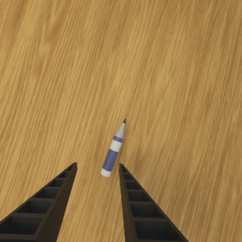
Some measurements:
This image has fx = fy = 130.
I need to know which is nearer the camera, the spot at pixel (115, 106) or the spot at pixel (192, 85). The spot at pixel (115, 106).
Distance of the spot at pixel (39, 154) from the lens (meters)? 0.188 metres.
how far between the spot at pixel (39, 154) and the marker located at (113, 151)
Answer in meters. 0.121 metres.
